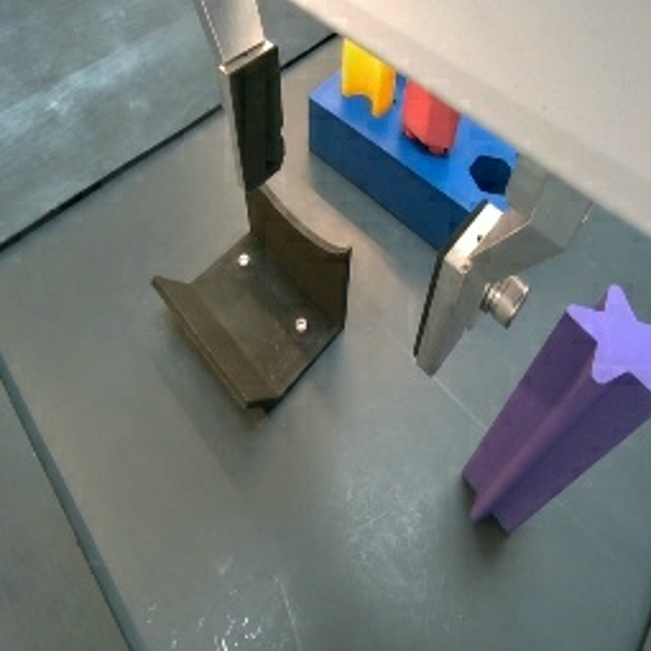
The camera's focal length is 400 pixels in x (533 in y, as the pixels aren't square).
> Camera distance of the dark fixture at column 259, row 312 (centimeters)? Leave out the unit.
34.2
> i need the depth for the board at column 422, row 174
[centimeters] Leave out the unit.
35.9
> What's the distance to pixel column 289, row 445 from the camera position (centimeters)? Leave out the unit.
29.9
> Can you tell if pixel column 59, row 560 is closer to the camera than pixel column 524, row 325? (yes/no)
yes
